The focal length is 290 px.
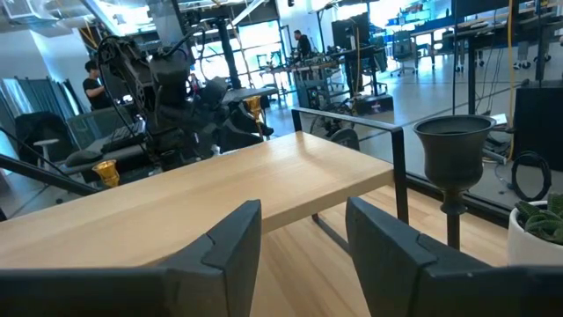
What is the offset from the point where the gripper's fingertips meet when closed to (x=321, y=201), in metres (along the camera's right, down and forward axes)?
(0.022, 0.013, 0.107)

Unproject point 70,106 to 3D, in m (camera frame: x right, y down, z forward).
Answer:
(-2.987, -0.757, 4.039)

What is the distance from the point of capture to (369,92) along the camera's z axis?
14.784 ft

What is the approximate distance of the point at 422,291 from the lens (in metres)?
0.060

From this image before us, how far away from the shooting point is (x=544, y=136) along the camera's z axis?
1.817 metres

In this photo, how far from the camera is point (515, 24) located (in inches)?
74.69

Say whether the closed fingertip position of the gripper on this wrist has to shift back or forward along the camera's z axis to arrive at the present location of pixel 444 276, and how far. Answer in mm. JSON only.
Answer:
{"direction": "back", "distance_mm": 54}

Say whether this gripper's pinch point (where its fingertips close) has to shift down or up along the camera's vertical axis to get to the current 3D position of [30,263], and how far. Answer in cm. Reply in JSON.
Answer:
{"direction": "down", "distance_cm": 5.9}

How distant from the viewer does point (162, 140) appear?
0.641 meters

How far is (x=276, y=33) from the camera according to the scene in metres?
4.063

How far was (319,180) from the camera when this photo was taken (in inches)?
9.54

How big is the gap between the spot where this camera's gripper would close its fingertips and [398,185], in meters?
0.151

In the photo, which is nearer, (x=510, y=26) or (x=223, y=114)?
(x=223, y=114)

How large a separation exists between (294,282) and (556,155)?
2.281 m

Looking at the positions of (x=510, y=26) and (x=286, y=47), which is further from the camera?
(x=286, y=47)

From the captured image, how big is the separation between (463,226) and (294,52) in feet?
13.450

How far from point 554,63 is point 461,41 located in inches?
29.13

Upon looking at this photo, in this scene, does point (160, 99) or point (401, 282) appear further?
point (160, 99)

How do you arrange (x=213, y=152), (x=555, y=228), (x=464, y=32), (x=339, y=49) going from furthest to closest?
(x=339, y=49) > (x=464, y=32) > (x=213, y=152) > (x=555, y=228)

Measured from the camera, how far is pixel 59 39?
408.8cm

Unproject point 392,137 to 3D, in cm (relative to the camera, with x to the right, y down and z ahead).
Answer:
(8.9, -1.7, 22.3)

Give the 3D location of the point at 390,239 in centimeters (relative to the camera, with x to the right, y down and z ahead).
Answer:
(2.9, 2.1, 7.3)

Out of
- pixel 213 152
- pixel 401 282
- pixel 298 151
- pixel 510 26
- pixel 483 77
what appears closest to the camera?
pixel 401 282

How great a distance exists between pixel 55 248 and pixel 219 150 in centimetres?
31.9

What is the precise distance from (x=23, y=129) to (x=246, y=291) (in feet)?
14.184

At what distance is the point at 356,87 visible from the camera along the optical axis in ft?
14.197

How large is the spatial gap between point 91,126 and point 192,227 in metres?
2.376
